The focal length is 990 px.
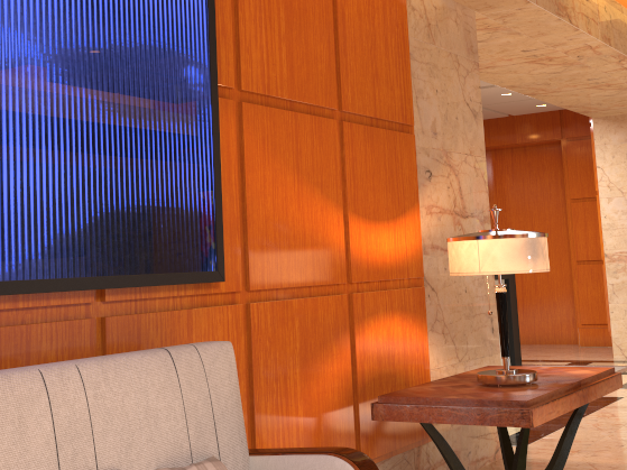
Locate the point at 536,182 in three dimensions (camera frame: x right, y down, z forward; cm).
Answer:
(305, -72, 1360)

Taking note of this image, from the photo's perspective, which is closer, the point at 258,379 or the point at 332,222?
the point at 258,379

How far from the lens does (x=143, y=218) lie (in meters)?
3.35

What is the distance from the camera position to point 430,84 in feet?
18.3

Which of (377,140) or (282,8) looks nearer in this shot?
(282,8)

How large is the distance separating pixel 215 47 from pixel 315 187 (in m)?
0.91

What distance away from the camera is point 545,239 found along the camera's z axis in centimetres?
449

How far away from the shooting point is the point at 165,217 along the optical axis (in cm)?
345

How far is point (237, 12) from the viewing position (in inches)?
157

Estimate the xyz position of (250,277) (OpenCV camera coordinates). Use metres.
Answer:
(-0.25, 0.16, 3.95)

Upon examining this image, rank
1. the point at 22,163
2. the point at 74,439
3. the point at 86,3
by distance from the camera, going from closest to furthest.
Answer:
the point at 74,439 → the point at 22,163 → the point at 86,3

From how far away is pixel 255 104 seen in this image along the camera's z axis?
404 cm

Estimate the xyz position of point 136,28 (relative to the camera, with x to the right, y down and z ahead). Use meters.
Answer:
(-0.61, -0.71, 3.37)

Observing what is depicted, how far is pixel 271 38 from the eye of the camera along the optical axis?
13.7ft

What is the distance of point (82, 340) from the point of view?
317 centimetres

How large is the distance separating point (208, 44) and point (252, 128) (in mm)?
448

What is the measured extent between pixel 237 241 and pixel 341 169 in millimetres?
926

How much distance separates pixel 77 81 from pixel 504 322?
2329mm

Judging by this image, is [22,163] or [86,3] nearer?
[22,163]

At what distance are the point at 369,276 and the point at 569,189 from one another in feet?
29.0

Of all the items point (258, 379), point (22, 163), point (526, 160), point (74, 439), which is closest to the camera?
point (74, 439)

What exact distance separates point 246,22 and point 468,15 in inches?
98.9

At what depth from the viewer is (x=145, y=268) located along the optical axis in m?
3.35
